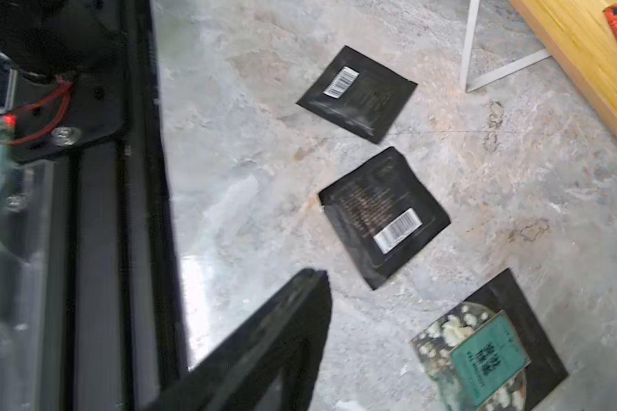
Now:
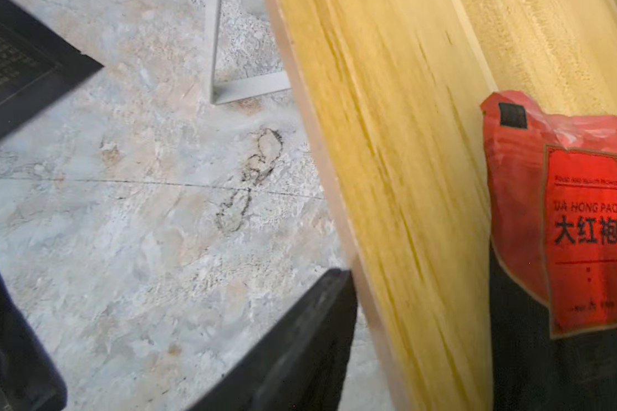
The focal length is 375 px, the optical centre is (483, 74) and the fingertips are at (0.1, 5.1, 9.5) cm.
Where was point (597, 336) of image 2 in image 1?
out of view
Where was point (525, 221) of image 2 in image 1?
out of view
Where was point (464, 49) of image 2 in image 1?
out of view
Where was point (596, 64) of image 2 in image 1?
out of view
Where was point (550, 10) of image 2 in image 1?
out of view
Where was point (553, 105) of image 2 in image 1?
out of view
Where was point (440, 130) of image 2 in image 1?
[588, 23]
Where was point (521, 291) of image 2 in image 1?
out of view
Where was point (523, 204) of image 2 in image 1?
out of view
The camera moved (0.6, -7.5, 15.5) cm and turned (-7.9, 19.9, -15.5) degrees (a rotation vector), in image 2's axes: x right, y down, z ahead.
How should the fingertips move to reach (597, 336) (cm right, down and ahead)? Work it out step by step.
Same point in image 1: out of view, so can't triangulate
Estimated depth ≈ 9.6 cm
Right of the camera ≈ 2.9 cm
Down from the camera ≈ 6.3 cm
From the fingertips = (right, down, depth) - fingertips = (2.9, 6.3, 9.6) - (0.1, 5.1, 9.5) = (2.8, 1.2, 0.1) cm
Would the fingertips close on that exact spot? maybe
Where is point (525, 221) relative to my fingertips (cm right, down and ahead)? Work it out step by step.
Same point in image 1: out of view, so can't triangulate
Estimated depth ≈ 10.2 cm
Right of the camera ≈ 1.2 cm
Down from the camera ≈ 3.8 cm
From the fingertips = (right, down, depth) - fingertips = (1.2, 3.8, 10.2) - (0.1, 5.1, 9.5) = (1.1, -1.3, 0.7) cm
Would the fingertips close on that exact spot? maybe
